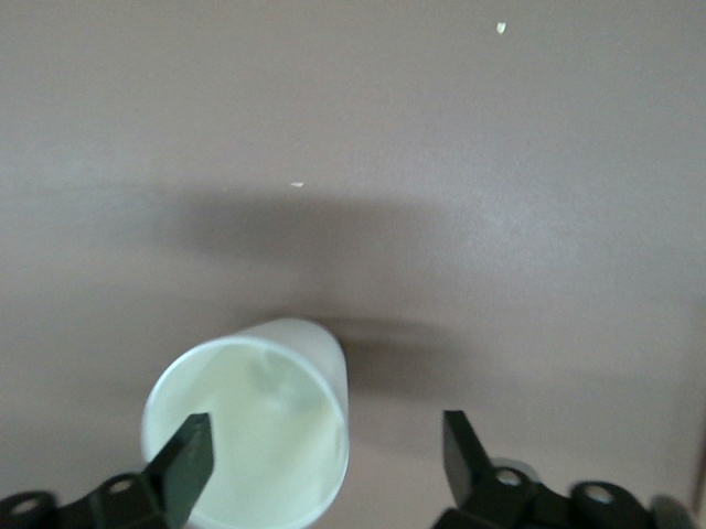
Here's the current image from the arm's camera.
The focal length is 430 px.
Does the point at (481,280) sit beyond the 400 millimetres mark from the camera?
No
I need to know which of the point at (214,345) and the point at (385,434) is farther from the camera. Answer in a sentence.
Of the point at (214,345) and the point at (385,434), the more distant from the viewpoint is the point at (385,434).
Distance of the point at (442,247) from the lens, in mm? Answer in a sentence.
The distance from the camera to the point at (442,247) is 220 millimetres.
The point at (447,166) is how far from the point at (483,333), in mm? Answer in a sentence.
The estimated distance from the point at (447,166) to the point at (483,333) is 88 millimetres.
Guess how far the point at (447,166) is from the lens. Report lengths in mm. Answer in a sentence.
Relative to the camera, the point at (447,166) sits at a depth of 216 millimetres.
Depth reading at the point at (513,149), in mm? Answer in a sentence.
The point at (513,149) is at a depth of 212 millimetres.
the depth at the point at (483,333), in mm? Answer in a sentence.
The point at (483,333) lies at roughly 222 millimetres from the camera.
In the actual world, the point at (481,280) is how far from the point at (513,149), in mm? Answer in a sentence.
The straight-line distance between the point at (481,280) and the point at (513,149) is 68 millimetres.
